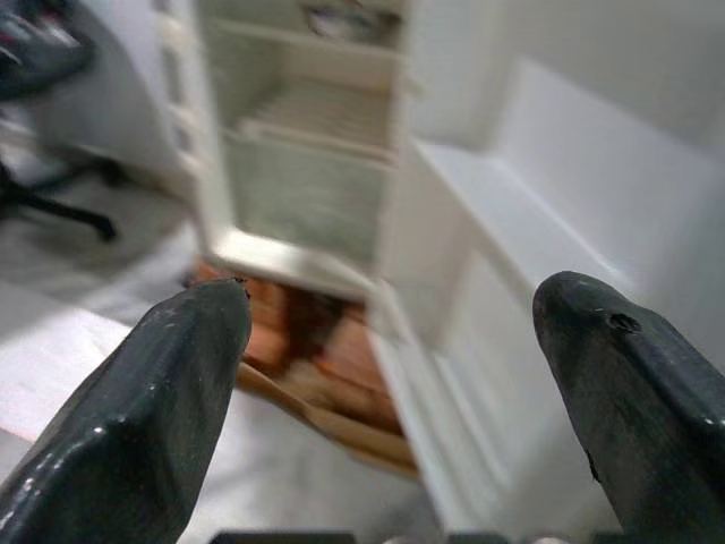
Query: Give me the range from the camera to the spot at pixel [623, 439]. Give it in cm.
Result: 7.1 centimetres
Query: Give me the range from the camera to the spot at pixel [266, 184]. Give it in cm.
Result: 86.0 centimetres
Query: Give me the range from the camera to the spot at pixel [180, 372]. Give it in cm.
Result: 6.7 centimetres
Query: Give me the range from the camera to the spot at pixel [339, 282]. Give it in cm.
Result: 86.3 centimetres
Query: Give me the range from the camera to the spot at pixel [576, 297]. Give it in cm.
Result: 8.7 centimetres
